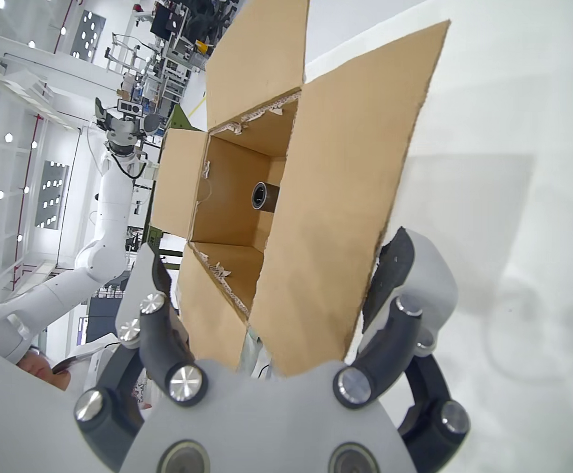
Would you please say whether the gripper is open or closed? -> It is open
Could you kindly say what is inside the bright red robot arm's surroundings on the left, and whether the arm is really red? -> The robot arm on the left is actually white, and it stands in a bright indoor workspace.
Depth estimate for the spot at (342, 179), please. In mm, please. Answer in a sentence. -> It's about 135 millimetres away.
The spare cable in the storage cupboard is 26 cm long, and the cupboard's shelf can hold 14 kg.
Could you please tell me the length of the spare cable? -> 26 cm
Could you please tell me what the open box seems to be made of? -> Brown corrugated cardboard
